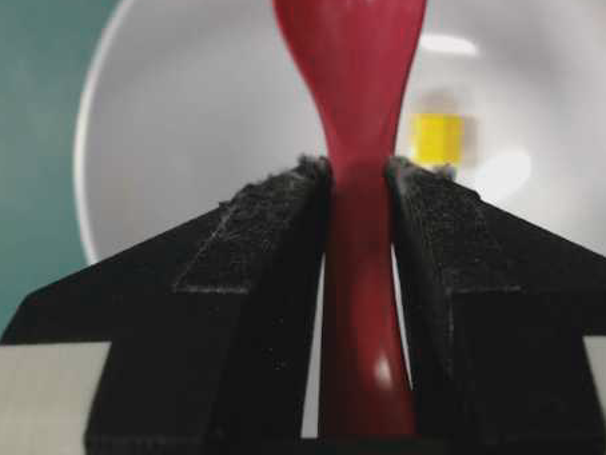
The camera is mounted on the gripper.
Edge to edge, the tiny yellow hexagonal block spans 0.6 inches.
The distance from the camera to the tiny yellow hexagonal block is 10.0 inches.
